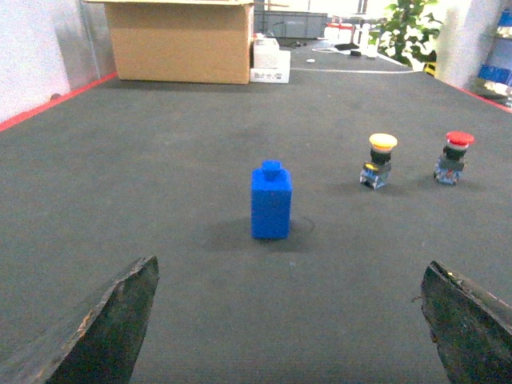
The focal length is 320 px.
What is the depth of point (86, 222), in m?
0.422
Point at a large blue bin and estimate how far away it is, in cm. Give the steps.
Pixel: (270, 187)
Opposite edges: (272, 160), (272, 238)
Apparent span = 238 - 160 = 78 px
Physical span ~ 9.5 cm
Depth = focal length * physical span / apparent span = 320 * 9.5 / 78 = 39.0 cm
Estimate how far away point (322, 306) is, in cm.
31.9
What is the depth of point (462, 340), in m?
0.081
